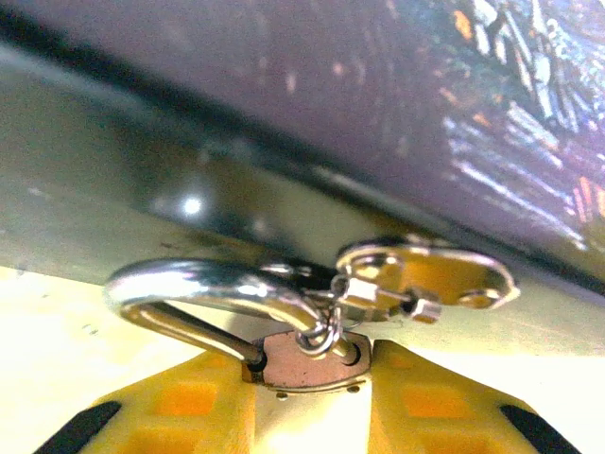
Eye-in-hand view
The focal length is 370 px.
Can you tell how far the surface at <362, 410> is from the camera (cm)? -> 8.2cm
Give me the depth of the surface at <28, 412>. Answer in cm. -> 7.8cm
What's the camera depth reading for the surface at <206, 385> (cm)? -> 7.0cm
How far off is the surface at <206, 385> from the surface at <260, 376> (cm)? -> 1.7cm
